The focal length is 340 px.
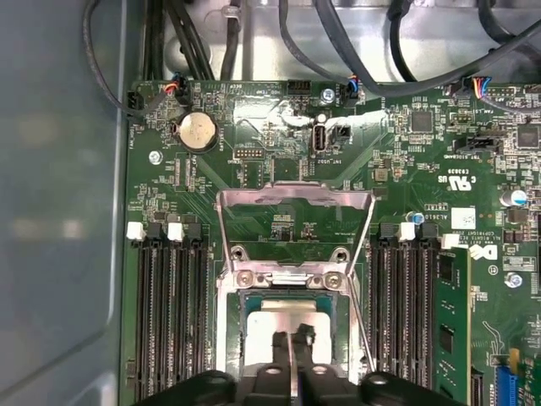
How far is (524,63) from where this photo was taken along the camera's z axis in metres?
0.196

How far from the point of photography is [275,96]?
0.188 m

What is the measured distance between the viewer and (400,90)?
17.6cm

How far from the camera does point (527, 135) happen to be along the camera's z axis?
0.183 metres

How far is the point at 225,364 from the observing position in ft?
0.589

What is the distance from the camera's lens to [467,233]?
0.183 m

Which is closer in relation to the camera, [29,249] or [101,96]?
[29,249]

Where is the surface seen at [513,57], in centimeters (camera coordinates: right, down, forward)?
(14.5, -8.9, 19.6)

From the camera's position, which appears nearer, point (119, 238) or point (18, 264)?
point (18, 264)

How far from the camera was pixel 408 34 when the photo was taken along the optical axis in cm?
20.2

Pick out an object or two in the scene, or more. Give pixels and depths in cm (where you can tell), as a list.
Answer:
- socket (226, 337): 18.0 cm
- load plate (297, 196)
- cpu (261, 326): 17.4 cm

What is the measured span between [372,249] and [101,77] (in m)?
0.159

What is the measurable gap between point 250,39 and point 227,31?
1.5 centimetres

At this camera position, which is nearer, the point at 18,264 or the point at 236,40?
the point at 18,264

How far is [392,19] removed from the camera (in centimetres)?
19.7

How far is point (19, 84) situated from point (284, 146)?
0.119 meters

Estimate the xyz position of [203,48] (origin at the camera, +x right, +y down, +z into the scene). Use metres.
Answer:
(-0.041, -0.098, 0.204)

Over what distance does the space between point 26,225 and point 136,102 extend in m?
0.090
